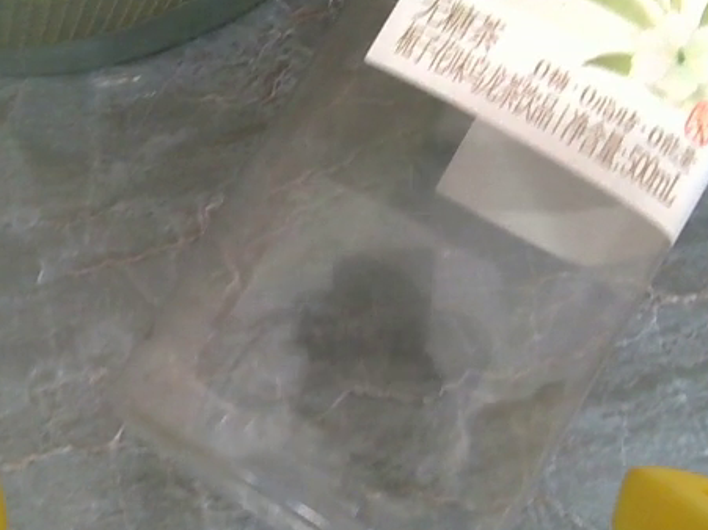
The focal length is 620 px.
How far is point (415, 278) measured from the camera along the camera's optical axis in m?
0.146

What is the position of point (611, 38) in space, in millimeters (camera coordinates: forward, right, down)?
(98, 39, -35)

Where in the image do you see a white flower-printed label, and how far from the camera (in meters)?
(600, 46), 0.098 meters

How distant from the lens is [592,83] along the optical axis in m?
0.097

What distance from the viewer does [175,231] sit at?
0.146 meters

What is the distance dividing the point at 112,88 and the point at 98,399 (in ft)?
0.252

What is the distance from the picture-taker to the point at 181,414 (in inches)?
5.63

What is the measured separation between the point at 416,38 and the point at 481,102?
14mm

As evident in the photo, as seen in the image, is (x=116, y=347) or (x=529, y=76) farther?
(x=116, y=347)

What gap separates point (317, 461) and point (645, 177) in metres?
0.090

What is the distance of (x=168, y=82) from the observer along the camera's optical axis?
14.9cm

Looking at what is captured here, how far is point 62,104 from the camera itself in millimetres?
149

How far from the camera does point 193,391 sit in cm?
14.3

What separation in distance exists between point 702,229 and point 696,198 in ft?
0.170

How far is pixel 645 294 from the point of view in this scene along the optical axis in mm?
146

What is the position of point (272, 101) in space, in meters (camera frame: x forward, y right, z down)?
(0.149, -0.020, -0.040)
